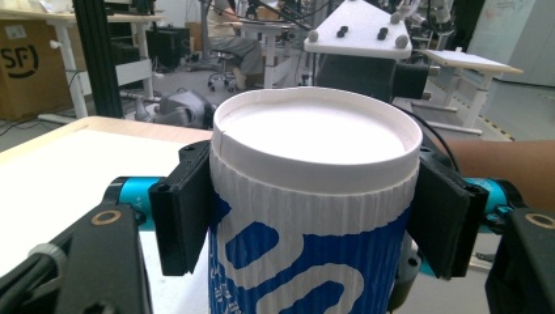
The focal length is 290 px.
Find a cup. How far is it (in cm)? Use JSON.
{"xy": [314, 216], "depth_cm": 6.9}
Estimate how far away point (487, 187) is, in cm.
8.2
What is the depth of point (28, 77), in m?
1.976
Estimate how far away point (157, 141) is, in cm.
50.6
